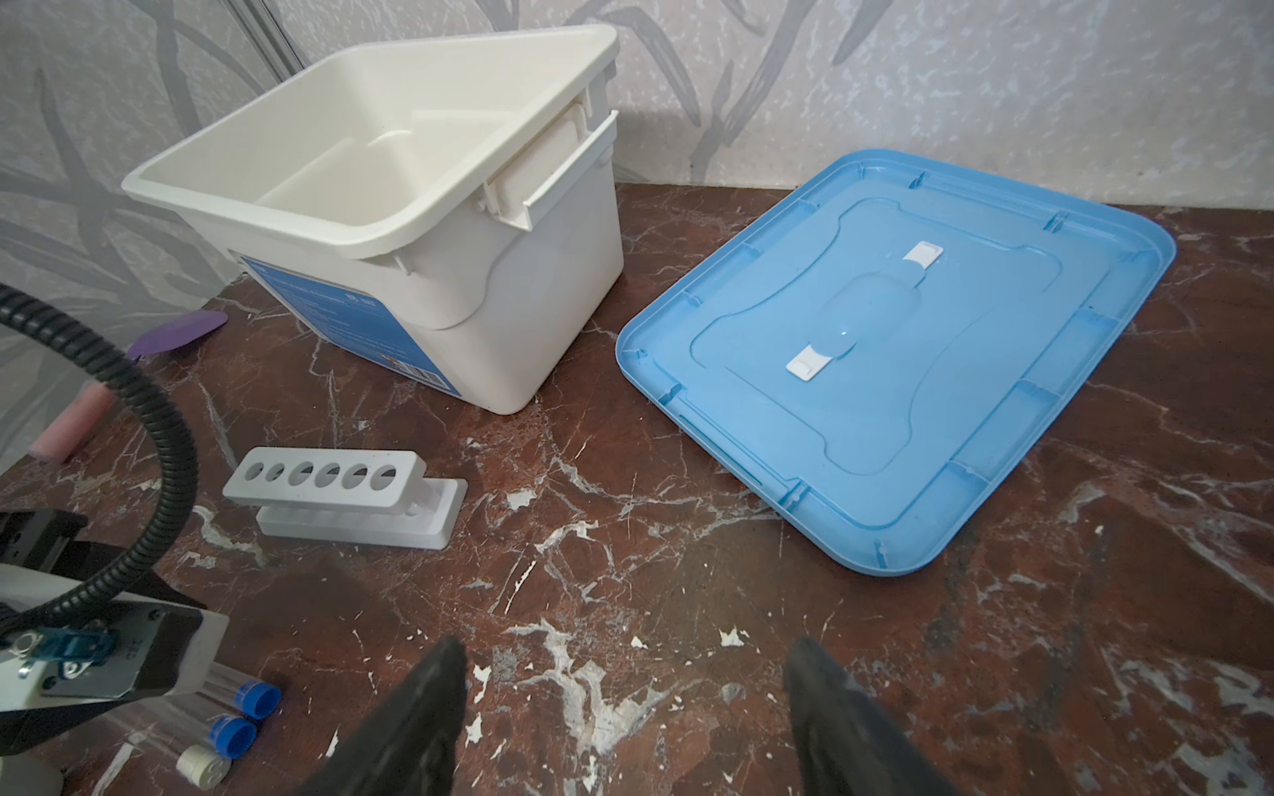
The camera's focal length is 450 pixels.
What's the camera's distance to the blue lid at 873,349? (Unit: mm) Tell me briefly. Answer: Depth: 313 millimetres.
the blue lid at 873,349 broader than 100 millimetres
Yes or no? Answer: Yes
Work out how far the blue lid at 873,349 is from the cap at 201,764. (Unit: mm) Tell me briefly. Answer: 465 millimetres
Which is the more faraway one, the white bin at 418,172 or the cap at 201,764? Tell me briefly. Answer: I think the white bin.
